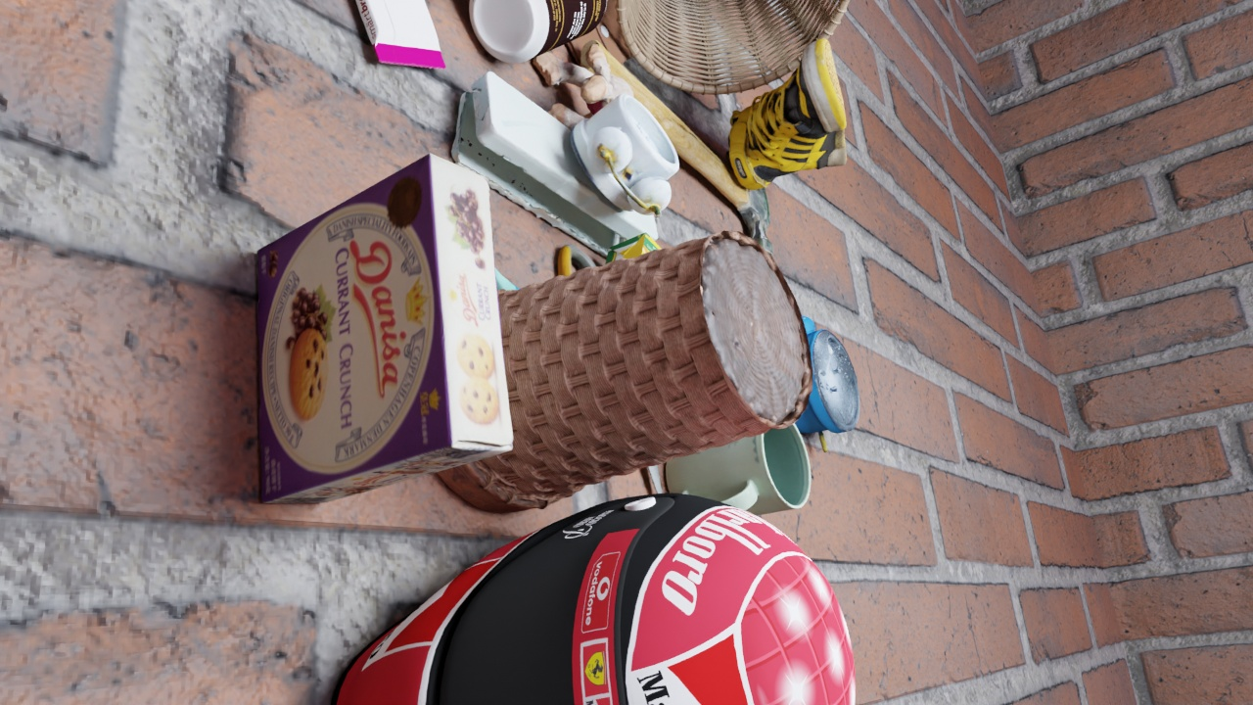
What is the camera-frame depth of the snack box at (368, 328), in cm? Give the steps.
Edge pixels: (388, 176), (388, 484)
Actual size across the line of sight: about 15.7 cm
Size in the image = 484 - 176 = 308 px
Focal length: about 900 px
Distance = focal length * actual size / size in the image = 900 * 15.7 / 308 = 45.9 cm
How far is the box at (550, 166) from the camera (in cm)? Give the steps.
Edge pixels: (461, 94), (658, 237)
Actual size across the line of sight: about 19.6 cm
Size in the image = sqrt((658 - 461)^2 + (237 - 94)^2) = 243 px
Distance = focal length * actual size / size in the image = 900 * 19.6 / 243 = 72.6 cm
